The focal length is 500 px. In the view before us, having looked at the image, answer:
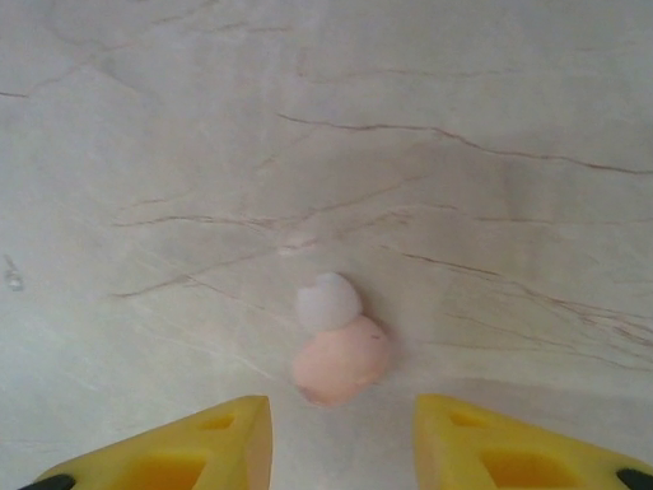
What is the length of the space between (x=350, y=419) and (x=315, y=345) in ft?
0.086

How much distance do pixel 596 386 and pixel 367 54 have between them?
7.3cm

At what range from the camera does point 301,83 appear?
0.273 feet

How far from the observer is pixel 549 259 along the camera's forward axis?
0.275ft

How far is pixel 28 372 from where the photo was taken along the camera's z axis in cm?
15.4

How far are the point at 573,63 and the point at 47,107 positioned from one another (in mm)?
98

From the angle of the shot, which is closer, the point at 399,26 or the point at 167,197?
the point at 399,26

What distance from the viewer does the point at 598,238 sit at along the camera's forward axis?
0.080m

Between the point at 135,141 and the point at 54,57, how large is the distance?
0.022m

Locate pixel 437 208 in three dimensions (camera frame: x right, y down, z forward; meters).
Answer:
(0.019, -0.006, 0.086)

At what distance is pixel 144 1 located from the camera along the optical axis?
0.279 feet

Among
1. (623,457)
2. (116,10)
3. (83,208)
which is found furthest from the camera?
(83,208)

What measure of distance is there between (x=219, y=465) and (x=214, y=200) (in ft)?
0.169

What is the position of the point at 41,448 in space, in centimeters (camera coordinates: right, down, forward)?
(-9.9, 7.1, 17.5)

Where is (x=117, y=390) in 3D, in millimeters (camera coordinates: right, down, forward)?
(-59, 41, 143)

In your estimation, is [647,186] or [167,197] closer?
[647,186]

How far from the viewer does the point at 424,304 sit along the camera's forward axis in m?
0.096

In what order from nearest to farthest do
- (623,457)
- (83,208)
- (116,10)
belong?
(623,457)
(116,10)
(83,208)

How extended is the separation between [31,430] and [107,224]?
4.04 inches

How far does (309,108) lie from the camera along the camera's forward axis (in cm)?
8.5

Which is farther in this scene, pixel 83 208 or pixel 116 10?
pixel 83 208

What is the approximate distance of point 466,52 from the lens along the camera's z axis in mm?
73

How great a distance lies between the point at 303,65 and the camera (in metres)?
0.081
